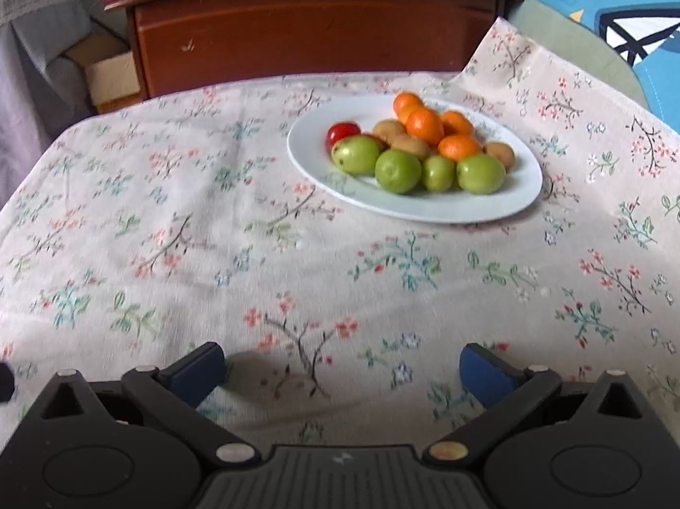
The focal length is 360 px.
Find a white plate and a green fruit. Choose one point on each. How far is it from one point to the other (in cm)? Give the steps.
White plate: at (453, 207), depth: about 22.0 cm
Green fruit: at (399, 170), depth: about 21.7 cm
Gap across the image: about 4.1 cm
Depth gap = 22.0 - 21.7 = 0.3 cm
Total distance = sqrt(gap across the image^2 + depth gap^2) = sqrt(4.1^2 + 0.3^2) = 4.1 cm
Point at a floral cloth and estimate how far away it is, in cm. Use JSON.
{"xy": [166, 227], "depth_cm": 21.9}
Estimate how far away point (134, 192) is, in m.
0.253
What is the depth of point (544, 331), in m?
0.164
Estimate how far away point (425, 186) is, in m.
0.234
